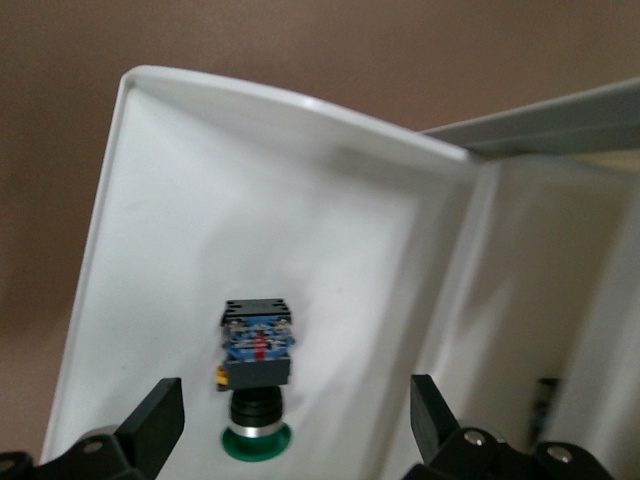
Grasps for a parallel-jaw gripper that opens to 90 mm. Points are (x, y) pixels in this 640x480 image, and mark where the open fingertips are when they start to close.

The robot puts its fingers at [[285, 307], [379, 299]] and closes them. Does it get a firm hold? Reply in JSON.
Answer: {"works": false, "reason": "finger_hits_object"}

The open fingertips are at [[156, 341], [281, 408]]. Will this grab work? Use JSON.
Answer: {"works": false, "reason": "slips"}

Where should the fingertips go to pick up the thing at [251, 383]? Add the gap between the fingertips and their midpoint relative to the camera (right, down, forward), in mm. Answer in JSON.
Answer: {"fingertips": [[193, 339], [301, 332]], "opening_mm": 60, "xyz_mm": [-40, 53, 216]}

